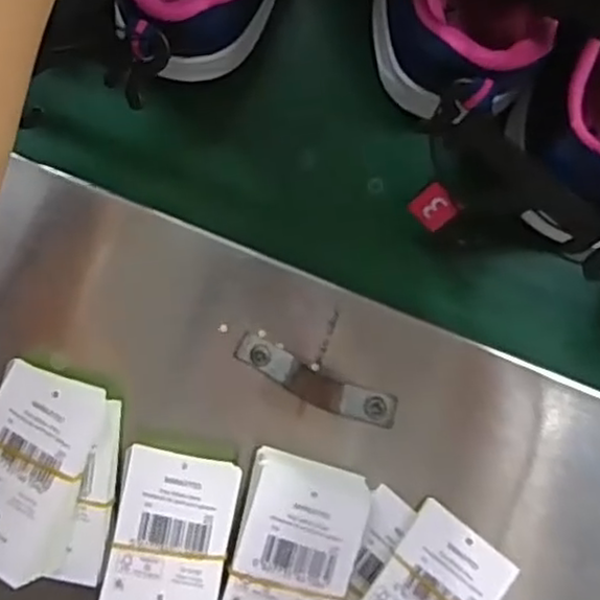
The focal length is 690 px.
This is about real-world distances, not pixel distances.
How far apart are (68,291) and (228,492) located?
0.618 ft

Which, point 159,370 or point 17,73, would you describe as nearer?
point 17,73

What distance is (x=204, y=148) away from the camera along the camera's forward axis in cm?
35.2

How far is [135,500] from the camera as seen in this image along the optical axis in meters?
0.321

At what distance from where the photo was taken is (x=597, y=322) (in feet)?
1.248

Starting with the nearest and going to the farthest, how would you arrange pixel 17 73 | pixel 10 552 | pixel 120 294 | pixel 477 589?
pixel 17 73 < pixel 10 552 < pixel 477 589 < pixel 120 294

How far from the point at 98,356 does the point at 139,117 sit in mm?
189

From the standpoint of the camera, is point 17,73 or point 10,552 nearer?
point 17,73

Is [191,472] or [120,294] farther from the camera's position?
[120,294]

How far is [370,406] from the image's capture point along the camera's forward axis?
34.4cm

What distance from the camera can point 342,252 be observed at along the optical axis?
1.195ft

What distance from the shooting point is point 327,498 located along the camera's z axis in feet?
1.071

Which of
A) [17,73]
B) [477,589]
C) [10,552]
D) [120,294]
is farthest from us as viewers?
[120,294]

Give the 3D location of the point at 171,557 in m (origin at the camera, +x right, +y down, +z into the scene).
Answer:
(-0.058, 0.108, 0.323)

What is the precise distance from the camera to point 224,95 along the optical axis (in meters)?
0.354

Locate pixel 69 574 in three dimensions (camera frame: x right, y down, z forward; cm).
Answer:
(-10.4, 11.7, 32.2)

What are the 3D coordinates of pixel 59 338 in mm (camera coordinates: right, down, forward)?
(-159, 23, 447)

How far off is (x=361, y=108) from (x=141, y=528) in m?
0.226

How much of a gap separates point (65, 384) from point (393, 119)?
0.680 feet

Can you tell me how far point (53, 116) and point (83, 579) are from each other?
0.216m

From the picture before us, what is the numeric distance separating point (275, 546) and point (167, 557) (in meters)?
0.047

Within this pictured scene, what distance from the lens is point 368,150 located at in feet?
1.178

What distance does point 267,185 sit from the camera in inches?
13.86
